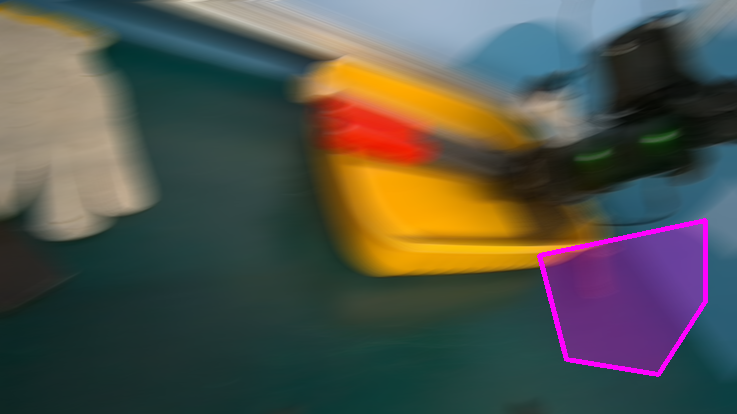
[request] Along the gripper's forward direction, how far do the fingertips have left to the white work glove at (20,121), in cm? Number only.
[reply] 17.8
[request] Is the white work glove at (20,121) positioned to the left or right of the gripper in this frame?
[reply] left
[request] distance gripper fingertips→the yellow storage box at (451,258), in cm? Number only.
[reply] 21.4
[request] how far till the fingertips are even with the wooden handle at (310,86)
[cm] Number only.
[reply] 23.1
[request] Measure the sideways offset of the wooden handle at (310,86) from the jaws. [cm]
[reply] left 7.6
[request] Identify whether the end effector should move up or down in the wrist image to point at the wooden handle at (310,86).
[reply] up
